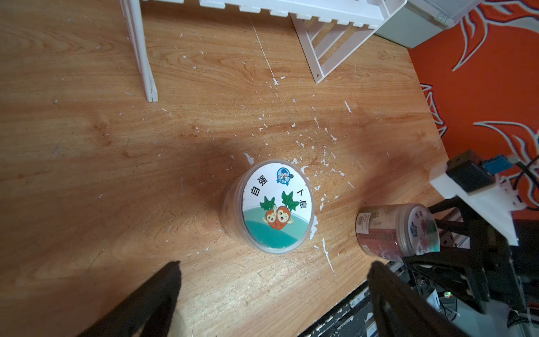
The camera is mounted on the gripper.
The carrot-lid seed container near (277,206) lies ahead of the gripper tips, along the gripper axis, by 8.0cm.
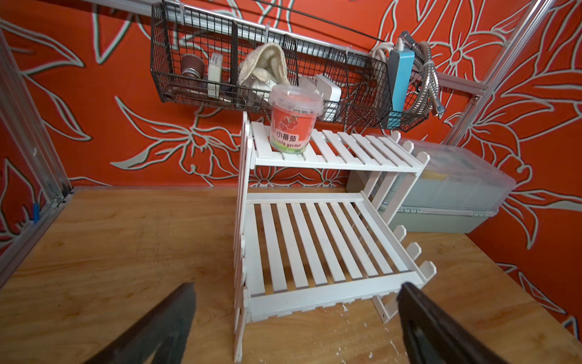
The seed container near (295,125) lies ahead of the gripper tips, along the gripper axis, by 18.7cm.
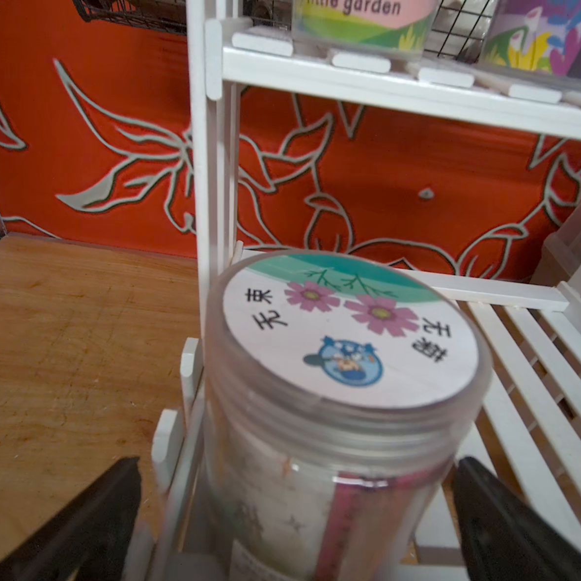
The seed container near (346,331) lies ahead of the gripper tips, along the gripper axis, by 1.8cm.
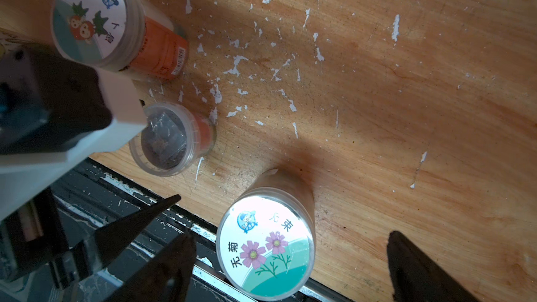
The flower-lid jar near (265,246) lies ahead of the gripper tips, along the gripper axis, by 4.7cm.
